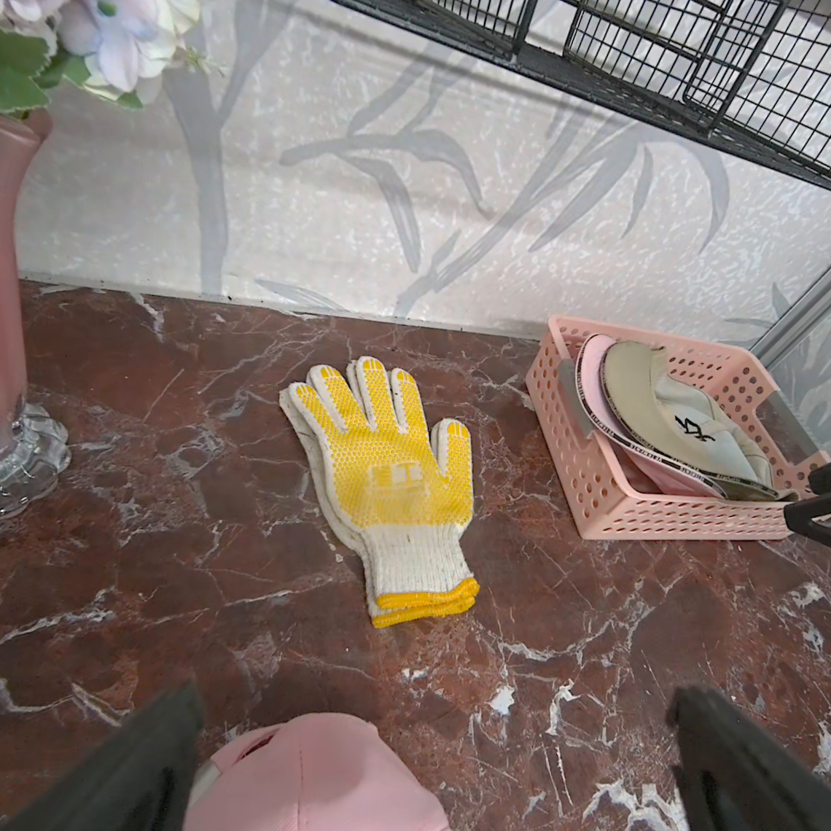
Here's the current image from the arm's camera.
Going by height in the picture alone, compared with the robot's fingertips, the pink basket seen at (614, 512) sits higher.
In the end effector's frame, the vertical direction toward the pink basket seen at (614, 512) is down.
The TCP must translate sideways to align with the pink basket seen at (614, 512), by 14.9 cm to the right.
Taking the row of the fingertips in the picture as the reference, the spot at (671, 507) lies above it.
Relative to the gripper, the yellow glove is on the left.
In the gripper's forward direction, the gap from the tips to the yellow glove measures 28.1 cm.
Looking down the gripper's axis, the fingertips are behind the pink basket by 27.4 cm.
